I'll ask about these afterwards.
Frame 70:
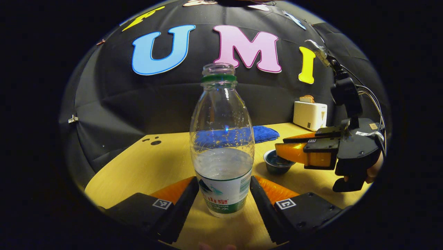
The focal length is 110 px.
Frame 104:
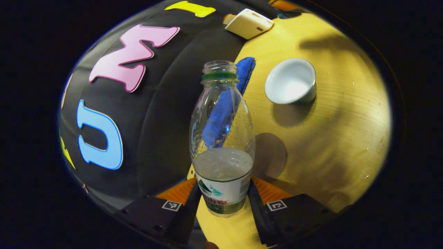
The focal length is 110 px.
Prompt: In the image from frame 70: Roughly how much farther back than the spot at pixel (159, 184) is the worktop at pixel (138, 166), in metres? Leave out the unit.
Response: 0.052

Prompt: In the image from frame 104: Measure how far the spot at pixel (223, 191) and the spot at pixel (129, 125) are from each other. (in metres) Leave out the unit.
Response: 0.400

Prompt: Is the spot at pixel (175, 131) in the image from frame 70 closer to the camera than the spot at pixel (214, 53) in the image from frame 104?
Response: No.

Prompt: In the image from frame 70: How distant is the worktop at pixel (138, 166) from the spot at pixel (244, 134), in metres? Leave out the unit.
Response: 0.342

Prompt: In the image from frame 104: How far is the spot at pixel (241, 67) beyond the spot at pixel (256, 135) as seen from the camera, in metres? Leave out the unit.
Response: 0.094

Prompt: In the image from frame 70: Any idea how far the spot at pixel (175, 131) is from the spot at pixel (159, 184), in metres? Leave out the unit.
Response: 0.361

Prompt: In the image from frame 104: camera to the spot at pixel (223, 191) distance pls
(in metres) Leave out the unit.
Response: 0.087

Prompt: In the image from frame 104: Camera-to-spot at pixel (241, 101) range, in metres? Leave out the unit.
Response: 0.087

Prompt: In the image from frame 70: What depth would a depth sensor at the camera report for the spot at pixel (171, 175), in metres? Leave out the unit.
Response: 0.230

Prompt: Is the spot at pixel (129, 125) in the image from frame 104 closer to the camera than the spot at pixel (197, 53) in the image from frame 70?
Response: Yes.

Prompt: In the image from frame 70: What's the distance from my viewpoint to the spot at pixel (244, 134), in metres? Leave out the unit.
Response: 0.088

